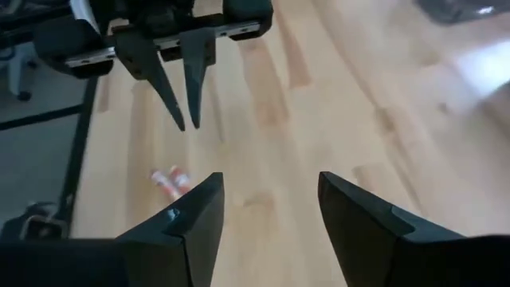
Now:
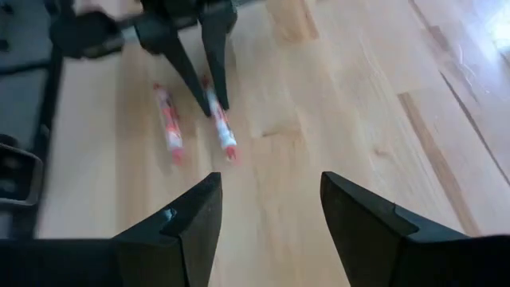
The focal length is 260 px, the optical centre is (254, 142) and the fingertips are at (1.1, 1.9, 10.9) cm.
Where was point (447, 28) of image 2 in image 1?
[391, 111]
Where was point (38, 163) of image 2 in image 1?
[64, 230]
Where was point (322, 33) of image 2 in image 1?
[293, 117]
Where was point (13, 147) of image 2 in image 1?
[46, 217]
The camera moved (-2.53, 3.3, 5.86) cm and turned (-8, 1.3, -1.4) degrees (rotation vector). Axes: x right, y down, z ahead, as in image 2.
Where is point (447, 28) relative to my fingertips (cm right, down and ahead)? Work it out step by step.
Match in image 1: (391, 111)
Lens distortion: small
With the camera's turn undone = (391, 111) rotated by (8, -1.3, 1.4) degrees = (388, 77)
Shift in x = 388 − 447 = -59 px
Pixels from centre = 388 − 254 = 134 px
Depth = (focal length × move right − pixels from centre × move ahead) ÷ shift = (260 × (-2.53) − 134 × 5.86) ÷ (-59) = (-657.8 − 785.24) ÷ (-59) = -1443.04 ÷ (-59) = 24.5 cm
Right of the camera ≈ 18.5 cm
Down from the camera ≈ -10.8 cm
Offset = (right, down, depth) − fingertips = (18.5, -10.8, 24.5) − (1.1, 1.9, 10.9) = (17.4, -12.7, 13.6) cm
Between the fingers? no
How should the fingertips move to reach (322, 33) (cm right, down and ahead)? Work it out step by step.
Match in image 1: (293, 117)
Lens distortion: small
With the camera's turn undone = (293, 117) rotated by (8, -1.3, 1.4) degrees = (289, 81)
Shift in y = 81 − 33 = 48 px
Pixels from centre = 81 − 142 = -61 px
Depth = (focal length × move down − pixels from centre × move ahead) ÷ shift = (260 × 3.3 − (-61) × 5.86) ÷ 48 = (858 − (-357.46)) ÷ 48 = 1215.46 ÷ 48 = 25.3 cm
Right of the camera = (x − centre x) × depth ÷ focal length = (322 − 254) × 25.3 ÷ 260 = 6.6 cm
Down from the camera = (y − centre y) × depth ÷ focal length = (33 − 142) × 25.3 ÷ 260 = -10.6 cm
Offset = (right, down, depth) − fingertips = (6.6, -10.6, 25.3) − (1.1, 1.9, 10.9) = (5.5, -12.5, 14.4) cm
Between the fingers? no
